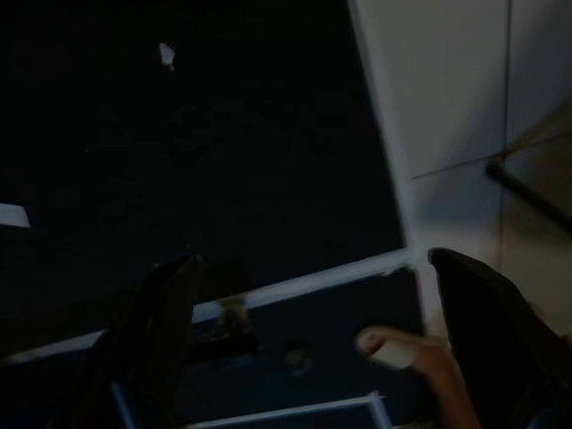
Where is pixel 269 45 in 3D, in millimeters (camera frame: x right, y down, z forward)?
(-15, -160, 370)

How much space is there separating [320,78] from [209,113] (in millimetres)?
116

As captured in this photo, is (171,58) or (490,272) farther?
(171,58)

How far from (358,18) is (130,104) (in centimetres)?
23.7

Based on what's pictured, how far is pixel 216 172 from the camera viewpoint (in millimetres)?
435

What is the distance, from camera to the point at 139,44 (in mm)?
359

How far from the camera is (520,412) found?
0.07 m

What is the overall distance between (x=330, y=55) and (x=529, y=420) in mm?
369

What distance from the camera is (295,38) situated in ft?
1.21

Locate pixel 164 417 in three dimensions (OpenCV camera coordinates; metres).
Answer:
(-0.024, 0.040, 0.077)

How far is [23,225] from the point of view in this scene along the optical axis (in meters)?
0.45

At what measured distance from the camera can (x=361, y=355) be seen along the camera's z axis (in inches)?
33.03

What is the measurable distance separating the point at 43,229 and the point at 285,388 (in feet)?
1.96

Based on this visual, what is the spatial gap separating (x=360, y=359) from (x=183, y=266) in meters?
0.83

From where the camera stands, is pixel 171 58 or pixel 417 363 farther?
pixel 417 363

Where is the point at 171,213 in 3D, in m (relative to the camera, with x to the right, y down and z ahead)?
(-0.132, -0.002, 0.459)

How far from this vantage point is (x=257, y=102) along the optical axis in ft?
1.30

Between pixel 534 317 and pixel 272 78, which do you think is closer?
pixel 534 317

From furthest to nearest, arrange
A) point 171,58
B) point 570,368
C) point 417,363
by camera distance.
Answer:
point 417,363 > point 171,58 > point 570,368

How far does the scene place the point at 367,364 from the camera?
86.1 cm

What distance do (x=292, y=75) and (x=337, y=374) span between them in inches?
26.89

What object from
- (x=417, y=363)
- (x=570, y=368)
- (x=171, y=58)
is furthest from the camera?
(x=417, y=363)

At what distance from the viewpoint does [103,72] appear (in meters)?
0.37
